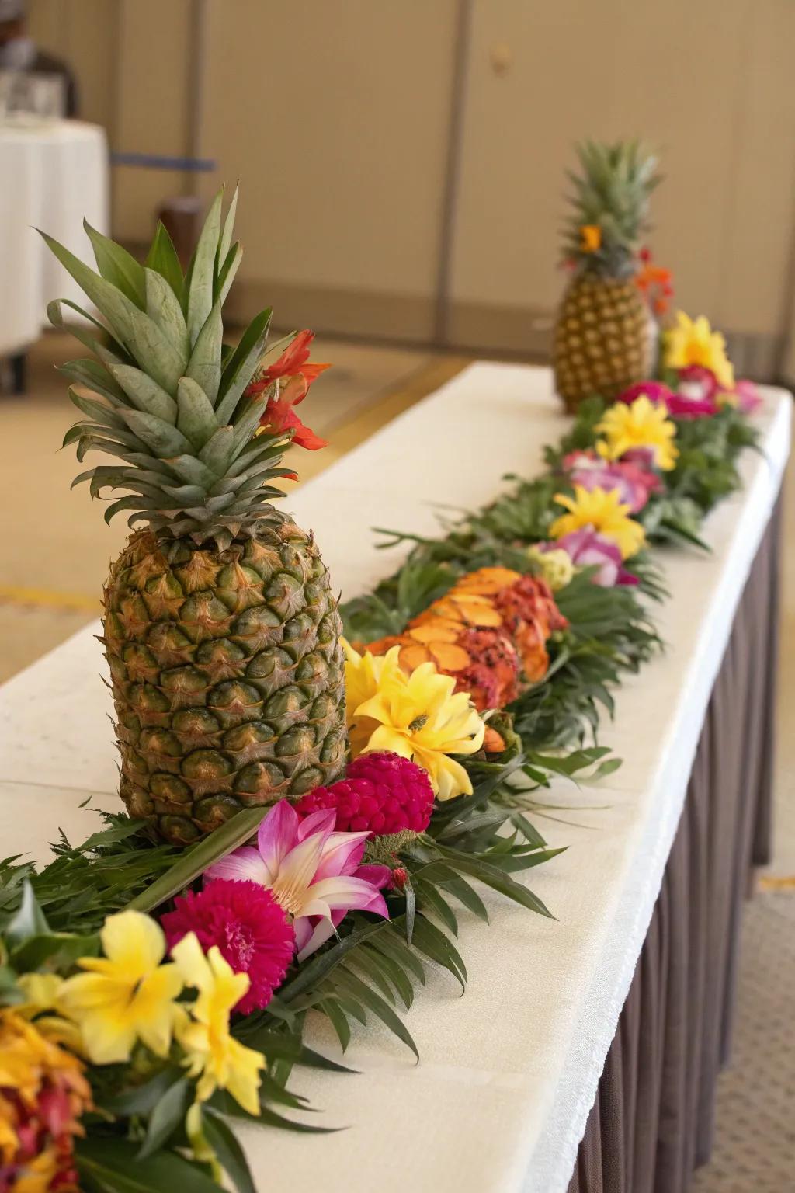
[request] Tell me the distance between the camera and the spot at pixel (274, 822).
A) 107.4 centimeters
B) 50.8 centimeters
[reply] A
[request] Give the depth of the spot at pixel (90, 696) relative to the camera.
A) 270.2 centimeters
B) 82.0 centimeters
C) 148.9 centimeters
[reply] C
[request] Okay, how far behind the yellow flower at pixel (215, 1025) does the large pineapple at pixel (203, 547) sit?
A) 18.6 centimeters
B) 31.8 centimeters
[reply] A
[request] distance camera the smaller background pineapple at pixel (603, 275)
A) 242.2 centimeters
B) 415.6 centimeters
[reply] A
[request] Find out if the pink and white lily at pixel (307, 871) is farther than 200 centimeters from the camera
A) Yes
B) No
[reply] B
[request] Tell me how far into the scene the spot at pixel (186, 316) sits, measured from the camera.
A) 187.9 centimeters
B) 328.7 centimeters
C) 61.4 centimeters
D) 107.4 centimeters
[reply] D
